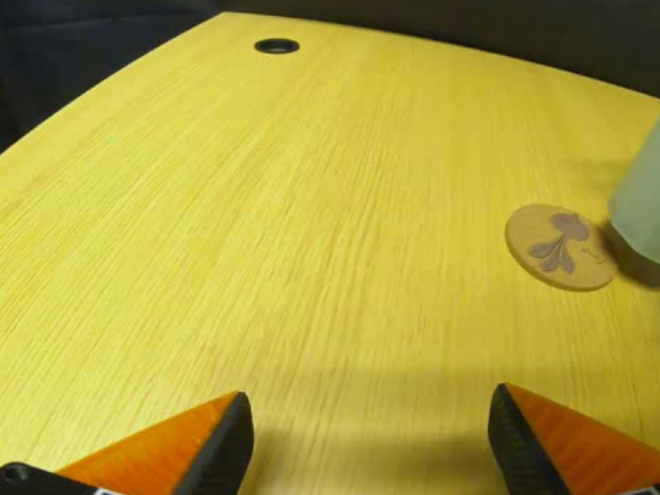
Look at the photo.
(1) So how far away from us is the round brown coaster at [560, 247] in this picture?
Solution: Around 27.7 cm.
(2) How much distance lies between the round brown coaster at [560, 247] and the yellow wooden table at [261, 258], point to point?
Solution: Around 19.2 cm.
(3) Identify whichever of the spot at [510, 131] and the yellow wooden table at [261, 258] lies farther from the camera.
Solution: The spot at [510, 131].
